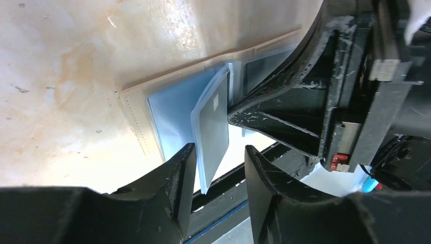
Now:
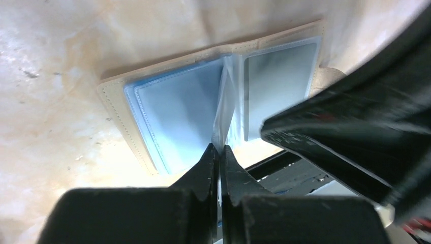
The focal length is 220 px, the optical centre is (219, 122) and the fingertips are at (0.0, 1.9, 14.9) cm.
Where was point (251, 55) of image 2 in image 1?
[249, 60]
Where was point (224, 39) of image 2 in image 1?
[225, 49]
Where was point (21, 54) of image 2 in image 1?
[14, 69]
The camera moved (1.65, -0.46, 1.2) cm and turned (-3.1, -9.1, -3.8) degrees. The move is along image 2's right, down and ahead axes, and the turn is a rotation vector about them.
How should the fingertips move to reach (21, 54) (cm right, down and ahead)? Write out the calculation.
Same point in image 1: (14, 69)
Lens distortion: small
With the camera's turn undone = (14, 69) rotated by (3.1, 9.1, 3.8) degrees = (73, 52)
Disparity in x = 73 - 21 = 52 px
Pixels from centre = 73 - 219 = -146 px
Depth = (focal length * move right - pixels from centre * move ahead) / disparity = (220 * 1.65 - (-146) * 1.2) / 52 = (363 - (-175.2)) / 52 = 538.2 / 52 = 10.4 cm
Right of the camera = (x - centre x) * depth / focal length = (21 - 219) * 10.4 / 220 = -9.4 cm
Down from the camera = (y - centre y) * depth / focal length = (54 - 122) * 10.4 / 220 = -3.2 cm
Offset = (right, down, depth) - fingertips = (-9.4, -3.2, 10.4) - (0.0, 1.9, 14.9) = (-9.4, -5.1, -4.5) cm
Between the fingers? no
